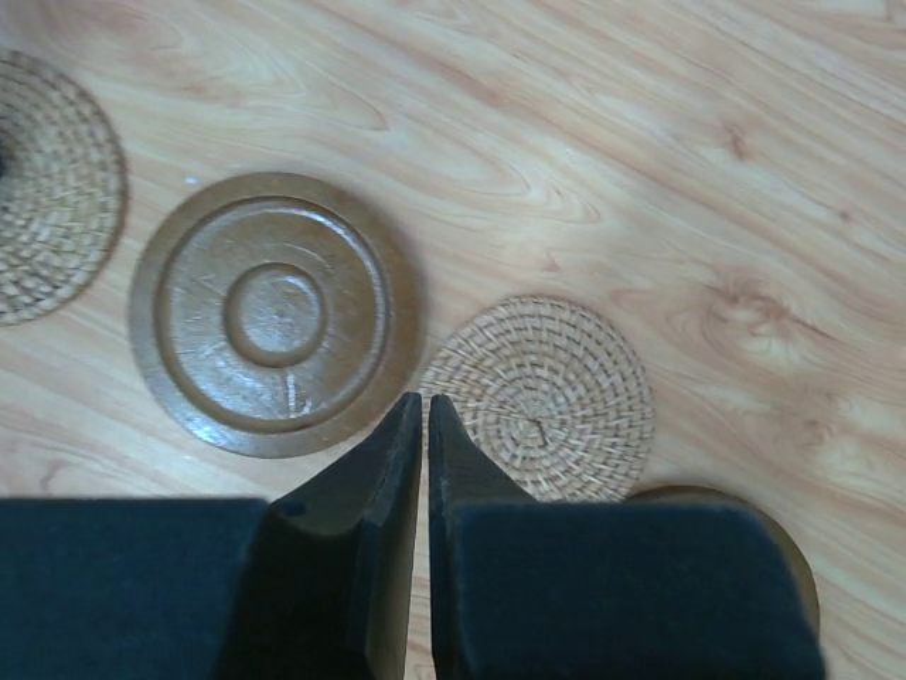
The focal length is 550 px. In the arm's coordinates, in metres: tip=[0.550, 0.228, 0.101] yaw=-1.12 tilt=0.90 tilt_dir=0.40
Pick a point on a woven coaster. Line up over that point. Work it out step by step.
Woven coaster: at (548, 390)
Spot straight below the gripper: (421, 390)
Error right in the picture ≈ 0.051 m
Error up in the picture ≈ 0.000 m
Picture right, in the arm's axes = (cos(yaw), sin(yaw)) = (cos(-1.12), sin(-1.12)) = (0.436, -0.900)
Picture up, in the arm's axes = (-sin(yaw), cos(yaw)) = (0.900, 0.436)
Move = error right × picture right + error up × picture up = 0.051 × (0.436, -0.900) + 0.000 × (0.900, 0.436) = (0.022, -0.046) m
Goal = tip + move = (0.550, 0.228) + (0.022, -0.046) = (0.572, 0.182) m
Distance to move = √(0.022² + (-0.046)²) = 0.051 m
Already lined up (within 0.02 m)? 0.051 ≥ 0.02, so no
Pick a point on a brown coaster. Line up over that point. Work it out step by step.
Brown coaster: at (275, 318)
Spot straight below the gripper: (421, 390)
Error right in the picture ≈ -0.058 m
Error up in the picture ≈ 0.028 m
Picture right, in the arm's axes = (cos(yaw), sin(yaw)) = (cos(-1.12), sin(-1.12)) = (0.436, -0.900)
Picture up, in the arm's axes = (-sin(yaw), cos(yaw)) = (0.900, 0.436)
Move = error right × picture right + error up × picture up = -0.058 × (0.436, -0.900) + 0.028 × (0.900, 0.436) = (0.000, 0.064) m
Goal = tip + move = (0.550, 0.228) + (0.000, 0.064) = (0.550, 0.292) m
Distance to move = √(0.000² + 0.064²) = 0.064 m
Already lined up (within 0.02 m)? 0.064 ≥ 0.02, so no
